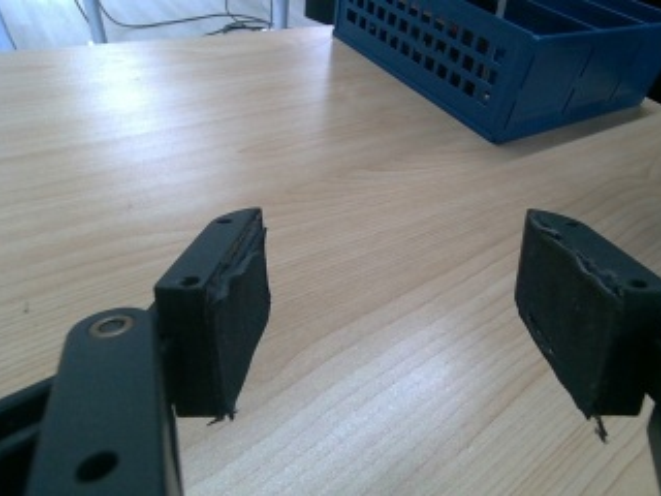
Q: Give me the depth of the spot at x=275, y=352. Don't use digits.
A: two hundred five millimetres
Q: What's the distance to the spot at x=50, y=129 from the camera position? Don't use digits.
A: three hundred sixteen millimetres
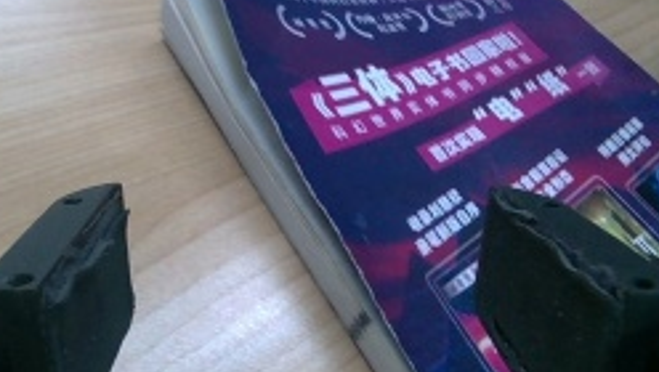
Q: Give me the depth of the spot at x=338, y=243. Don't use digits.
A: one hundred fifty-three millimetres
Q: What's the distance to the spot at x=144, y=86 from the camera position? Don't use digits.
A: one hundred ninety-one millimetres
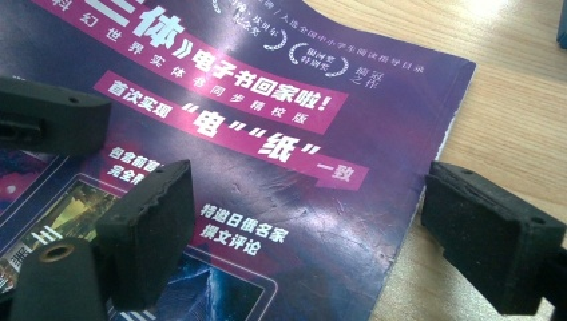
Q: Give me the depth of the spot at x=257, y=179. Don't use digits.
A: one hundred six millimetres
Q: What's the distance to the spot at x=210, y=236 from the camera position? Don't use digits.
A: ninety-seven millimetres
